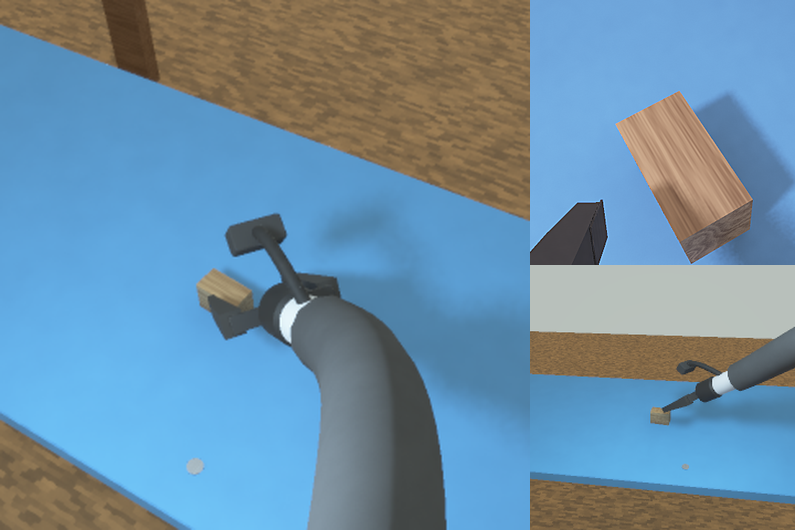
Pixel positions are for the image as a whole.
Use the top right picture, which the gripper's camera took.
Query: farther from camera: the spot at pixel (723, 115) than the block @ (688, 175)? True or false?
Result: true
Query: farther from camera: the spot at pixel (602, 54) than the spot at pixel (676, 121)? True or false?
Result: true
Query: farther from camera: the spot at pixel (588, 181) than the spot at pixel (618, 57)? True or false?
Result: false
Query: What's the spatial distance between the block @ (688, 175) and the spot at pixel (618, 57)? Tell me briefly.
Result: Roughly 120 millimetres.
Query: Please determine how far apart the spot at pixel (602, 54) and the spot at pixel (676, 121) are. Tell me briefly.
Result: It comes to 104 millimetres.
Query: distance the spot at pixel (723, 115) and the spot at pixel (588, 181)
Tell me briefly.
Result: approx 82 millimetres
